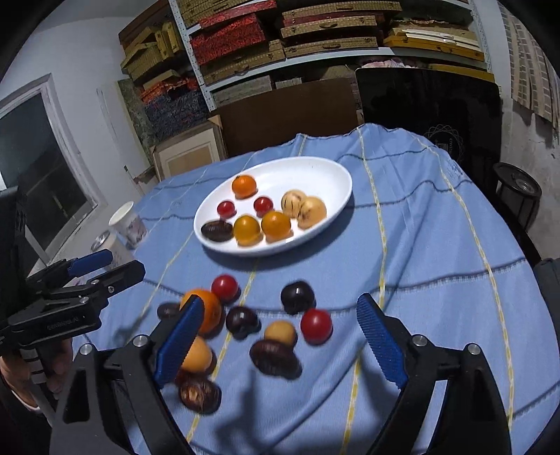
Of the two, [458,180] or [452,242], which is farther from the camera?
[458,180]

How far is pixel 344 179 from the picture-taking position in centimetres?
31.0

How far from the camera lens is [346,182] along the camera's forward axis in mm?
301

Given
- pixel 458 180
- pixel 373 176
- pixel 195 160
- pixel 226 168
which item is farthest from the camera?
pixel 195 160

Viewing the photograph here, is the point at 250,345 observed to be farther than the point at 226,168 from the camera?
No

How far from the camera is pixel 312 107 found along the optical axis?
3.472ft

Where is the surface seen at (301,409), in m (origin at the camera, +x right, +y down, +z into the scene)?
(0.015, 0.128, 0.124)

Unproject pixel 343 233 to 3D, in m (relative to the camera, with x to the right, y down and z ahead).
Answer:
(0.080, -0.006, 0.270)

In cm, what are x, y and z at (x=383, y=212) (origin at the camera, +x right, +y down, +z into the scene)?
(14.2, -3.6, 27.7)

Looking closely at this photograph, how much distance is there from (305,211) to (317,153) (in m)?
0.282

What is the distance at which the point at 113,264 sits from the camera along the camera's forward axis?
0.971 ft

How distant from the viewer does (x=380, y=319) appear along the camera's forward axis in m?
0.085

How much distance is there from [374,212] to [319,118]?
1.042 metres

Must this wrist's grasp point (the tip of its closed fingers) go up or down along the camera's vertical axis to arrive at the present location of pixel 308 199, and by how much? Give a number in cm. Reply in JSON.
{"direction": "up", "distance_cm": 8.5}

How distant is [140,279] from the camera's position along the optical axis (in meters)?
0.147

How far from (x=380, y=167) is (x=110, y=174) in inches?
62.33

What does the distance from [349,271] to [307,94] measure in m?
1.161

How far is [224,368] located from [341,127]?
1260 millimetres

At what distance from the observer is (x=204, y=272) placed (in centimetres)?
28.6

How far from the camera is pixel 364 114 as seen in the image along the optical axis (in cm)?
95.8

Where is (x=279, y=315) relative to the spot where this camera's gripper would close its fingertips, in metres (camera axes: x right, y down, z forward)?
(-0.003, 0.042, 0.081)

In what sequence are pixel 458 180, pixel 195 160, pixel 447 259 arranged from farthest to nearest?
pixel 195 160
pixel 458 180
pixel 447 259

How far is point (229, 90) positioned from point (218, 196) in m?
1.133

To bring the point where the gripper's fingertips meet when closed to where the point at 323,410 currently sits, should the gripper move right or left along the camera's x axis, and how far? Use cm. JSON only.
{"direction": "right", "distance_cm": 3.2}

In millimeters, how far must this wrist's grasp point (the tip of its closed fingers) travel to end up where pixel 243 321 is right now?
83

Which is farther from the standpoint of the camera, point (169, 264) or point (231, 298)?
point (169, 264)

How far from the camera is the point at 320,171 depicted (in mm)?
370
